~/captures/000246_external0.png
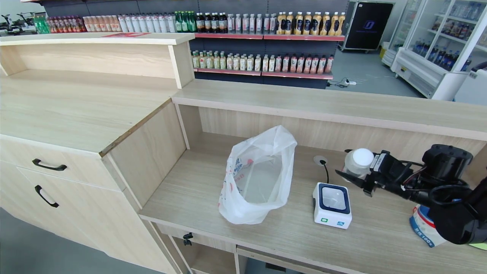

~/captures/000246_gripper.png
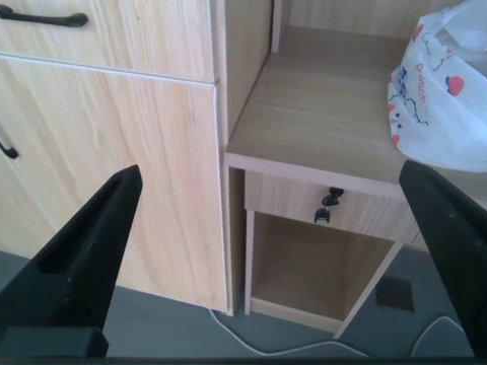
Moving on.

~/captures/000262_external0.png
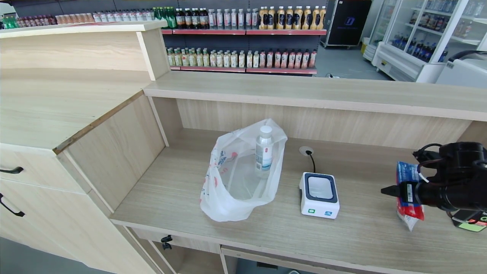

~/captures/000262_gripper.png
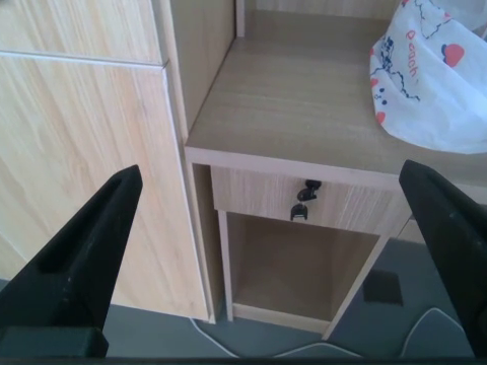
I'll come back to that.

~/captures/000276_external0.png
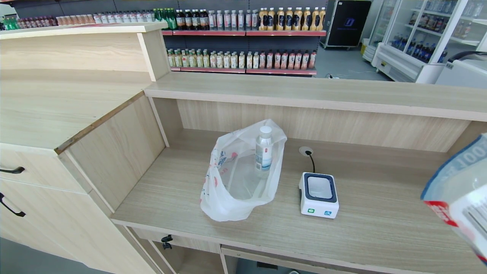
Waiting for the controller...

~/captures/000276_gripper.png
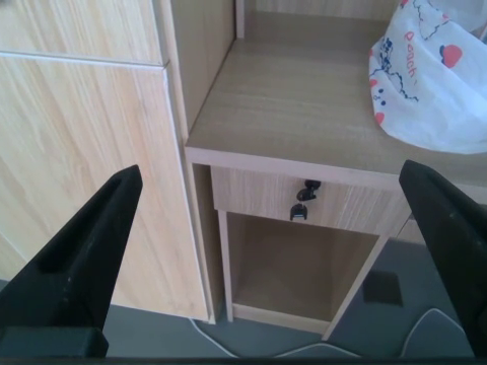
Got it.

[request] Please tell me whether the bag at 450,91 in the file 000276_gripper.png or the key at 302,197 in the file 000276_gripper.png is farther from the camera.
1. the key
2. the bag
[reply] 1
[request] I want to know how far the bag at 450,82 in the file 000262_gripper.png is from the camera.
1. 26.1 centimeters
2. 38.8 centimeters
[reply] 2
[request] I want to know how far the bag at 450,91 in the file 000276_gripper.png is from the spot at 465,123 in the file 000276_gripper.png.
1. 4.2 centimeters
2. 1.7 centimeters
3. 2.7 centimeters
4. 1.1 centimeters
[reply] 1
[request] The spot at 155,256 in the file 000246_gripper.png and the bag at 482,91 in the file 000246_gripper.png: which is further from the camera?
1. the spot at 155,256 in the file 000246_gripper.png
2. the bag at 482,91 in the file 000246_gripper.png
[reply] 1
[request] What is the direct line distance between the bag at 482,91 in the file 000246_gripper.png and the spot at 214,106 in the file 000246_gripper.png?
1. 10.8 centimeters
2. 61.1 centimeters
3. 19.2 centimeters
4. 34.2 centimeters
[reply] 4
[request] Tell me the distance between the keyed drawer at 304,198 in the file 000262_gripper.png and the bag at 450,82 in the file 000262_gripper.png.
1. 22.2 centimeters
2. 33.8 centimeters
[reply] 1
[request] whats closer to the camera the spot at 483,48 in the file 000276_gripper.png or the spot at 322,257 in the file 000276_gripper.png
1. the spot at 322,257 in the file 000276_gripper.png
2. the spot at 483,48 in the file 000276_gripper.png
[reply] 2
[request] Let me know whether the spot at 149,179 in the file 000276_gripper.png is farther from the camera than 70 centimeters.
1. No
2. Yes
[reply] 1
